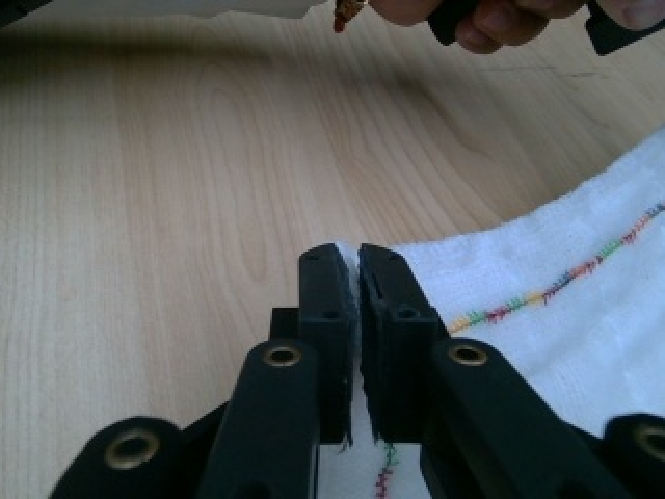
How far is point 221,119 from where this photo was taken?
205 millimetres

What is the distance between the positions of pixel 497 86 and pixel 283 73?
0.130 m

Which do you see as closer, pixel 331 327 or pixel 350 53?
pixel 331 327

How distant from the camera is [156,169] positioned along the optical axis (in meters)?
0.182

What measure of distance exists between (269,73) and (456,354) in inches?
7.84

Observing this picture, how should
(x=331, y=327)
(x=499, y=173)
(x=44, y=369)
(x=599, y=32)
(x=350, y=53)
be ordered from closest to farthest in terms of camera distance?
(x=331, y=327) < (x=44, y=369) < (x=599, y=32) < (x=499, y=173) < (x=350, y=53)

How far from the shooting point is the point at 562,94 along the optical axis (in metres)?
0.284

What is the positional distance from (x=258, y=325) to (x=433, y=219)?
0.093m

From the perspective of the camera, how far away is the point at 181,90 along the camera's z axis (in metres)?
0.210

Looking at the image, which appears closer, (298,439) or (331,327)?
(298,439)

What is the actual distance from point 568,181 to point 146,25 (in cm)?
23.4

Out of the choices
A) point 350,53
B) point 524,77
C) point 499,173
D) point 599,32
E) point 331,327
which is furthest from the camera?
point 524,77

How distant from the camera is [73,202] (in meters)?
0.165

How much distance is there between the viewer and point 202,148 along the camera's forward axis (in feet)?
0.635

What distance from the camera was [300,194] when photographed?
19.3 cm

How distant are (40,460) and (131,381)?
3.0 centimetres

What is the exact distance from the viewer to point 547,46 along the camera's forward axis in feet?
1.025

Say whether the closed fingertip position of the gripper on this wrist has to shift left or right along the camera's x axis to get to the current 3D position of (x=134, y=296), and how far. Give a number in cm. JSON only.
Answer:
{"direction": "left", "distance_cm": 7.1}

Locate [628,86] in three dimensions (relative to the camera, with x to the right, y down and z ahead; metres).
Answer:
(0.197, -0.109, 0.309)

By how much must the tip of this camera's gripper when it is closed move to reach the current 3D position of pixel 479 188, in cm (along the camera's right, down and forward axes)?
(6.7, -3.6, 10.9)

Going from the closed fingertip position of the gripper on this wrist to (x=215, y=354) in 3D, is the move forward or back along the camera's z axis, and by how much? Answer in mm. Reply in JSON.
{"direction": "forward", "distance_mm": 35}

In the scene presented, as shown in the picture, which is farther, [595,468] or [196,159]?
[196,159]

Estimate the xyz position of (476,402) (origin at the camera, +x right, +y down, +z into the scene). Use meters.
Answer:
(0.019, 0.020, 0.060)

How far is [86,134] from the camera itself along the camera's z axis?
0.183 meters

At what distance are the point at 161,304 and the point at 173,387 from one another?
0.029 meters

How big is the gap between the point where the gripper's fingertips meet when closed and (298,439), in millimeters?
62

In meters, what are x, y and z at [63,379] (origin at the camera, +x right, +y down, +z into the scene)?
(-0.082, 0.039, 0.133)
